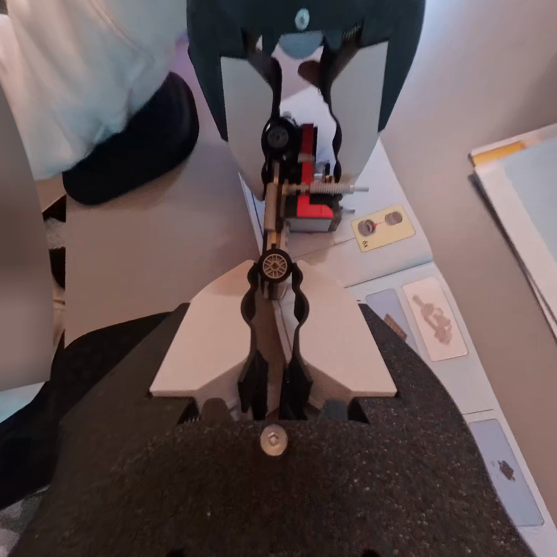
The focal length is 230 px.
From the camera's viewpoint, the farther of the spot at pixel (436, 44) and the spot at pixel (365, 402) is the spot at pixel (436, 44).
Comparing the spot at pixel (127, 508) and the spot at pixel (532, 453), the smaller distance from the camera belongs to the spot at pixel (127, 508).
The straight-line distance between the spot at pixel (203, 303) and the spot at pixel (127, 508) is 6 centimeters.
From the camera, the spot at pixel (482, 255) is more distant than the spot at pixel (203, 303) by 7 centimeters.
